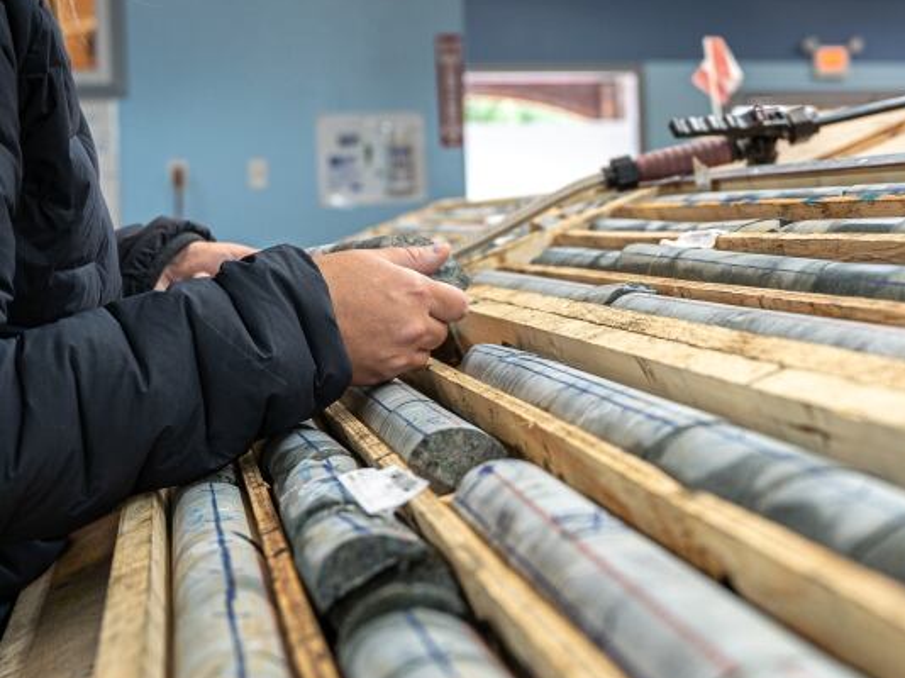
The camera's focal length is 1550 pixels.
Input: Checking: how far is the jacket cuff at pixel (310, 317) from my camera right now?
[1] 33.4 cm [2] 61.7 cm [3] 114.2 cm [4] 211.1 cm
Output: [3]
Input: Judge whether the surface at (244, 383) lies more than 200 cm away from the camera.
[1] Yes [2] No
Output: [2]
Input: Not the pixel distance, the real one: how far is the jacket cuff at pixel (310, 317) from the surface at (900, 453)?
[1] 31.4 cm [2] 52.0 cm
Output: [2]
Input: Report the depth value at the surface at (616, 607).
[1] 55.4 cm [2] 78.1 cm
Output: [2]
Input: Depth of the surface at (312, 346) from the viewer?
[1] 114.3 cm [2] 227.6 cm
Output: [1]
Input: How far is the surface at (244, 383) located from the surface at (312, 346)?
[1] 4.4 cm [2] 6.3 cm [3] 8.9 cm
Output: [2]
